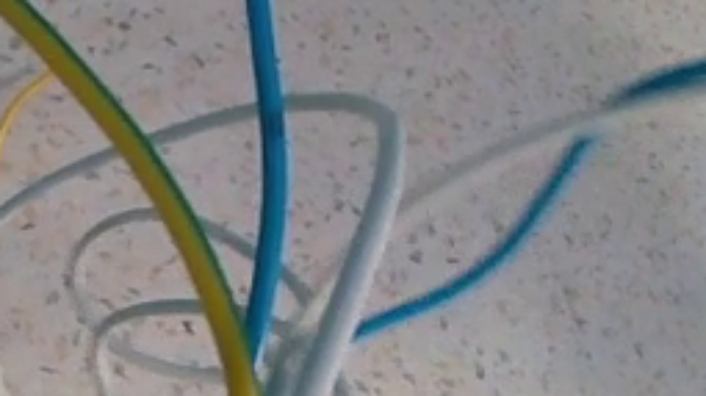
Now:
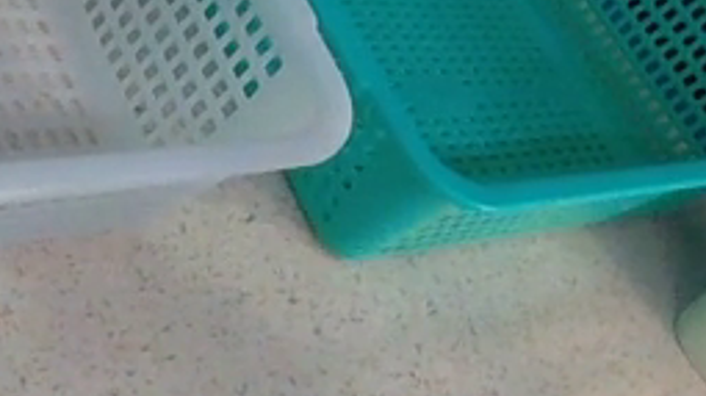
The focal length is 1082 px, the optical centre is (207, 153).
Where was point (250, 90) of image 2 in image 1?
out of view
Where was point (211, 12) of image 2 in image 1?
out of view
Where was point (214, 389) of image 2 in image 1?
out of view
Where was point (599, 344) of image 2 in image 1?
out of view
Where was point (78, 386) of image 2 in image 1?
out of view
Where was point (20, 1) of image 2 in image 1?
out of view
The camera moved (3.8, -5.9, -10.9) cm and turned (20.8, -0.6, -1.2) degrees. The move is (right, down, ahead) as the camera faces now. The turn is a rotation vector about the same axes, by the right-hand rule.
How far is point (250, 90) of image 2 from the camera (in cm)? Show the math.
Same point in image 1: out of view, so can't triangulate
Depth ≈ 43.7 cm
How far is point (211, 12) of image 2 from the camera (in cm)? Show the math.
Same point in image 1: out of view, so can't triangulate
Depth ≈ 45.5 cm
